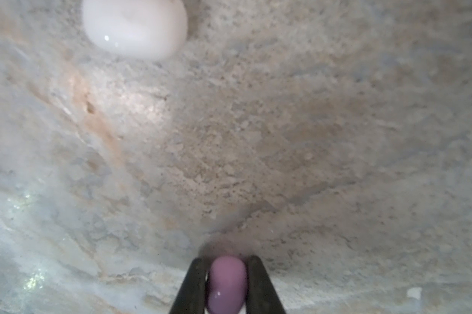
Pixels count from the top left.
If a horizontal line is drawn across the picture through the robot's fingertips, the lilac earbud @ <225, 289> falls below it.
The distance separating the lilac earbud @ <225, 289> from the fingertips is 1 centimetre.
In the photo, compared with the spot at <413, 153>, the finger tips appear lower.
